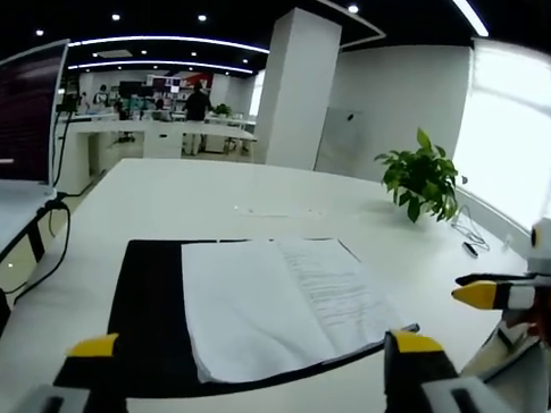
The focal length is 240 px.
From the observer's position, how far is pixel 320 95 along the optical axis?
285.5cm

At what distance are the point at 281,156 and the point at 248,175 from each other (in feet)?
6.861

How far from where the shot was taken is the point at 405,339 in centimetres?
8.2

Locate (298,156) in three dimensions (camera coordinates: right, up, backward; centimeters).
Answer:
(30.5, 67.2, -311.6)

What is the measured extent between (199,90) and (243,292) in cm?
461.4

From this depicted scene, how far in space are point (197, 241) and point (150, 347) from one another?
10.28 inches

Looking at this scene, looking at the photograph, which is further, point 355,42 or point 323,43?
point 355,42

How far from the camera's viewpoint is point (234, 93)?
6.491 meters

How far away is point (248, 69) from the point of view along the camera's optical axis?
6.111 m

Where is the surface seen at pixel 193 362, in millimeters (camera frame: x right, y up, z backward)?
(-92, -179, -221)

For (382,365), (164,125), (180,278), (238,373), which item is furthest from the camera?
(164,125)

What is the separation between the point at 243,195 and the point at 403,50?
10.910 ft

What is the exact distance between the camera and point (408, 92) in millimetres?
2450

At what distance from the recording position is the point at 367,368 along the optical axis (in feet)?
0.830

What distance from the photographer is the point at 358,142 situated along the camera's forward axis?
10.629ft

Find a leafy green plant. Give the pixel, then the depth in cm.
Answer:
[420, 178], 80.8 cm

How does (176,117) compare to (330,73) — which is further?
(176,117)

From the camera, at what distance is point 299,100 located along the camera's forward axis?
278.3cm
